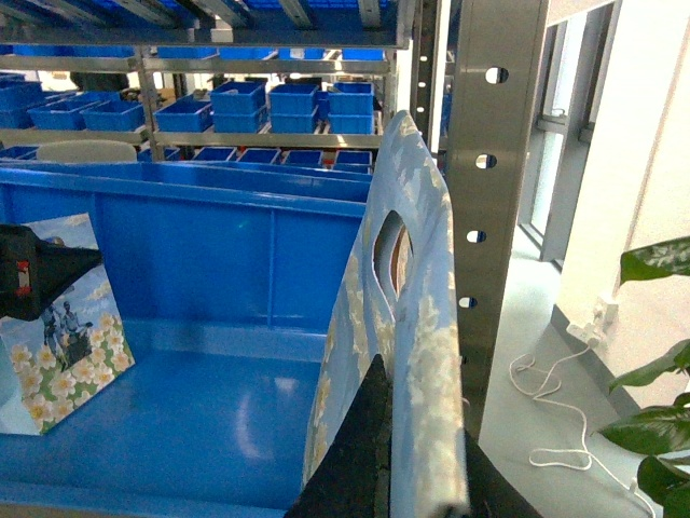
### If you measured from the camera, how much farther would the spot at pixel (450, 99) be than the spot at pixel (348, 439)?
18.7cm

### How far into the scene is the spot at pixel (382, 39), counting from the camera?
92.4cm

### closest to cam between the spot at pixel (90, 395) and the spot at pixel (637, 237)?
the spot at pixel (90, 395)

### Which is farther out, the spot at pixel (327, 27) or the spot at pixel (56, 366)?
the spot at pixel (327, 27)

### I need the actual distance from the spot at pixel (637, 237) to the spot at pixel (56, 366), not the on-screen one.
152.4cm

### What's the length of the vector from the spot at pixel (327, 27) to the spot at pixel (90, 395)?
85.0cm

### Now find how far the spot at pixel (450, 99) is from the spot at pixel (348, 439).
23.5cm

